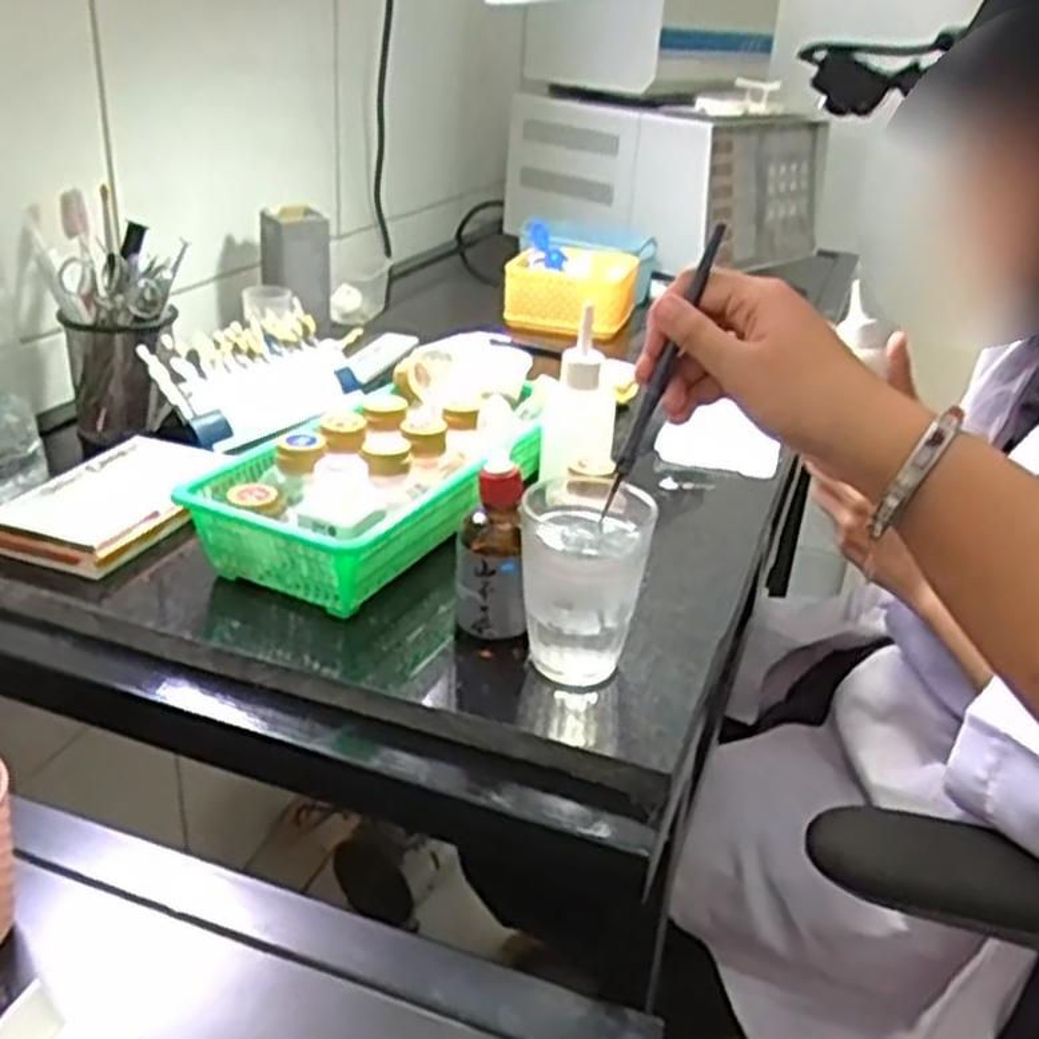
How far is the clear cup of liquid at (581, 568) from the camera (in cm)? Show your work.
Opposite edges: (602, 478), (559, 686)
Actual size ≈ 11.3 cm
Size in the image = sqrt((602 - 559)^2 + (686 - 478)^2) = 212 px
Focal length ≈ 1010 px
Depth = focal length * actual size / size in the image = 1010 * 11.3 / 212 = 53.8 cm
